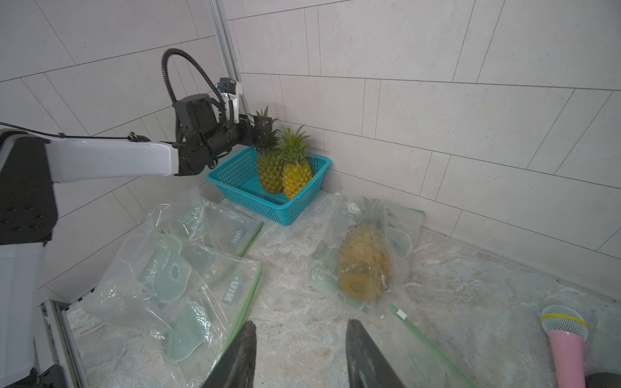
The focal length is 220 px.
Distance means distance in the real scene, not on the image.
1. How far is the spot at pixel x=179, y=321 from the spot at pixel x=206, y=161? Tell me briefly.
Best guess: 0.340 meters.
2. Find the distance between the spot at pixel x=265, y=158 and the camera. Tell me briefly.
Roughly 0.678 meters from the viewpoint.
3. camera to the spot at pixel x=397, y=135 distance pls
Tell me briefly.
Approximately 0.511 meters.
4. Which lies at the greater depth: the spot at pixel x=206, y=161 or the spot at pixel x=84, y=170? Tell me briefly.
The spot at pixel x=206, y=161 is deeper.
